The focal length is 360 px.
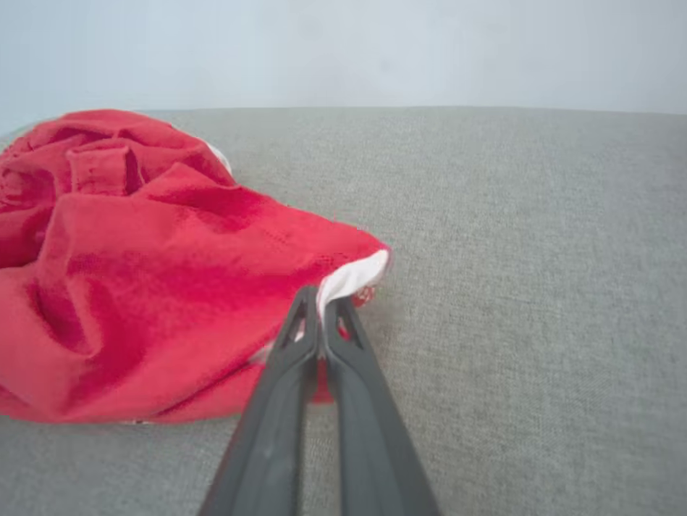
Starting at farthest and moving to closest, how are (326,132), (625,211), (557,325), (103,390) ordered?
(326,132) > (625,211) > (557,325) > (103,390)

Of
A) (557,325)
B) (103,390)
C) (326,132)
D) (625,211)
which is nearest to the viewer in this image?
(103,390)

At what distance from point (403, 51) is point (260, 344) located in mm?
477

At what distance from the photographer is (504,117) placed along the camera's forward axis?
31.8cm

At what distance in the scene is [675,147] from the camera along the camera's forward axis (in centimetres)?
25.2

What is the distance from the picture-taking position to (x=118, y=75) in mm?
636

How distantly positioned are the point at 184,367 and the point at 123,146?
0.109 meters

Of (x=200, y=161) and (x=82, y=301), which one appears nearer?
(x=82, y=301)

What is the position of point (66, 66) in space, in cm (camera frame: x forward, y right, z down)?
(65.8, -51.8, -35.9)

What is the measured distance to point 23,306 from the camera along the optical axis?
0.415ft

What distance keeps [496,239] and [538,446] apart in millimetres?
106

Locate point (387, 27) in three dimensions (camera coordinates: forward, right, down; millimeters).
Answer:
(472, 56, -293)

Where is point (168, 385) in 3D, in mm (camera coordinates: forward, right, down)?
(122, -63, 46)

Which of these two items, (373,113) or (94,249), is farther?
(373,113)

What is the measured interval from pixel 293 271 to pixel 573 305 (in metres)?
0.124

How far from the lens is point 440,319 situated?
0.159m

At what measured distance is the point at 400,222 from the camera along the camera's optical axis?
8.25 inches

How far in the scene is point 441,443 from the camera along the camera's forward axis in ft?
0.400

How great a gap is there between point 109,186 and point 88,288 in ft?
0.155

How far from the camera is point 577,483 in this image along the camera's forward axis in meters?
0.109

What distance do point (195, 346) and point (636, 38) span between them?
0.541 metres

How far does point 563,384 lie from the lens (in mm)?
132
